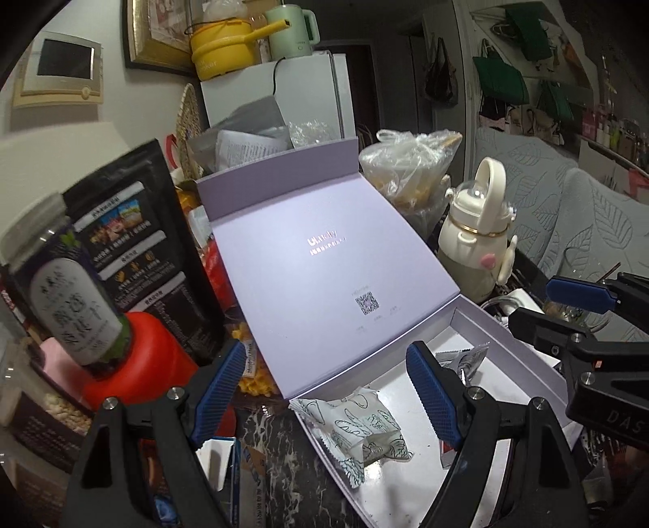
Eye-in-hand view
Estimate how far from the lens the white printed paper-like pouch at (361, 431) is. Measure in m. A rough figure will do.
0.15 m
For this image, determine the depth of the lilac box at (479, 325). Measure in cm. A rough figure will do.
24 cm
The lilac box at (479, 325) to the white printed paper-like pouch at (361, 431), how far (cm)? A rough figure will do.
19 cm
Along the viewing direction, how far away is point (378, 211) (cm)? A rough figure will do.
31 cm
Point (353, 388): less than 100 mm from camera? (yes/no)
no
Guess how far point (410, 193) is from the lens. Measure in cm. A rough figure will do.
34 cm
